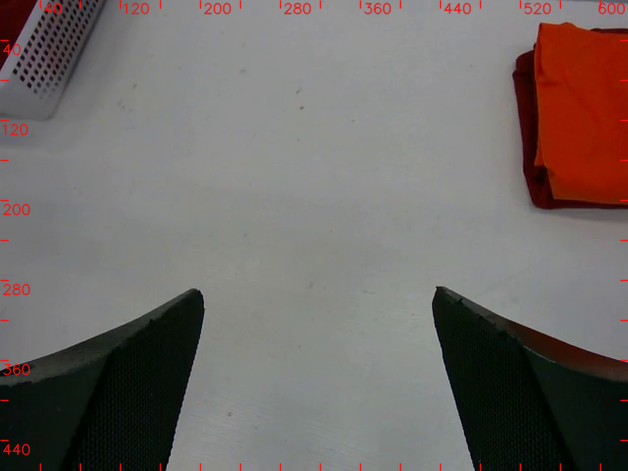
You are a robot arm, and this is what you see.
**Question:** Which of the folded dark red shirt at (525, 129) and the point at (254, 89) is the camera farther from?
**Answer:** The point at (254, 89), it's more distant.

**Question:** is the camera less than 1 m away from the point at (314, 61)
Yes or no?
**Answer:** yes

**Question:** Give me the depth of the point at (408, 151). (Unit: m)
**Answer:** Roughly 0.461 m.

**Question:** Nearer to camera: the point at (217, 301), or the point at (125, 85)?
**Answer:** The point at (217, 301) is the nearer one.

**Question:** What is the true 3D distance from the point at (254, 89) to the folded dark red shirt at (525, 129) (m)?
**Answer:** Looks like 0.344 m.

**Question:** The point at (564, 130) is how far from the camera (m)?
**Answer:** Maybe 0.384 m.

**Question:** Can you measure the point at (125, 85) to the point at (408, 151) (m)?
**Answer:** ~0.421 m

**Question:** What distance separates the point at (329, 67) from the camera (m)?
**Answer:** Roughly 0.514 m from the viewpoint.

